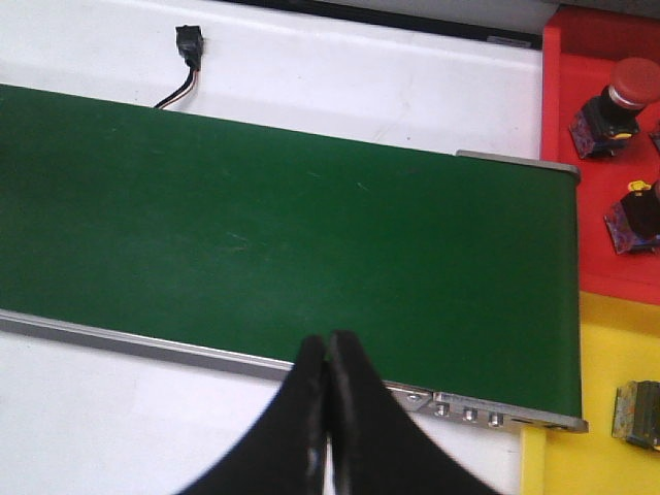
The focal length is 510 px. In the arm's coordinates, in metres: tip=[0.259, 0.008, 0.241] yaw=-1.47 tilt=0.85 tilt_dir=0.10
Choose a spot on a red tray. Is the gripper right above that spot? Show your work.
Red tray: at (585, 40)
Where the gripper would land: (340, 449)
Gap right in the picture ~ 0.214 m
Gap up in the picture ~ 0.321 m
Picture right, in the arm's axes = (cos(yaw), sin(yaw)) = (cos(-1.47), sin(-1.47)) = (0.101, -0.995)
Picture up, in the arm's axes = (-sin(yaw), cos(yaw)) = (0.995, 0.101)
Move = gap right * picture right + gap up * picture up = 0.214 * (0.101, -0.995) + 0.321 * (0.995, 0.101) = (0.341, -0.181) m
Target = tip + move = (0.259, 0.008) + (0.341, -0.181) = (0.600, -0.173) m
Distance to move = sqrt(0.341**2 + (-0.181)**2) = 0.386 m
Lined up (within 0.02 m)? 0.386 >= 0.02, so no
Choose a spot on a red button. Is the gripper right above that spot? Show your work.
Red button: at (635, 76)
Where the gripper would land: (340, 449)
Gap right in the picture ~ 0.202 m
Gap up in the picture ~ 0.225 m
Picture right, in the arm's axes = (cos(yaw), sin(yaw)) = (cos(-1.47), sin(-1.47)) = (0.101, -0.995)
Picture up, in the arm's axes = (-sin(yaw), cos(yaw)) = (0.995, 0.101)
Move = gap right * picture right + gap up * picture up = 0.202 * (0.101, -0.995) + 0.225 * (0.995, 0.101) = (0.244, -0.178) m
Target = tip + move = (0.259, 0.008) + (0.244, -0.178) = (0.503, -0.170) m
Distance to move = sqrt(0.244**2 + (-0.178)**2) = 0.302 m
Lined up (within 0.02 m)? 0.302 >= 0.02, so no
